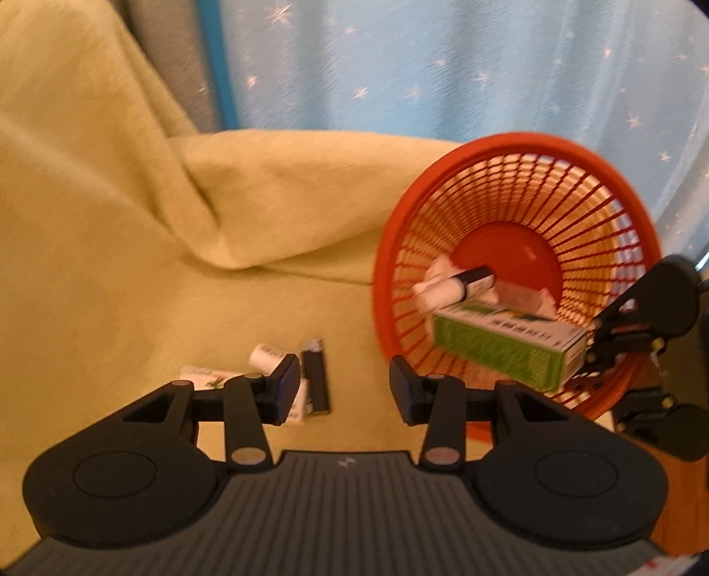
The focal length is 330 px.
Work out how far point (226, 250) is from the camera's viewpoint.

362 millimeters

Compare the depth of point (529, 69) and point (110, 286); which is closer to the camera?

point (110, 286)

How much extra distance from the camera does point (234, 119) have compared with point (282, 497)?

328 millimeters

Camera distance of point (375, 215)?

320 millimeters

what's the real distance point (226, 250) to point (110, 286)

146 millimeters

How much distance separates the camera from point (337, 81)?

344 millimeters

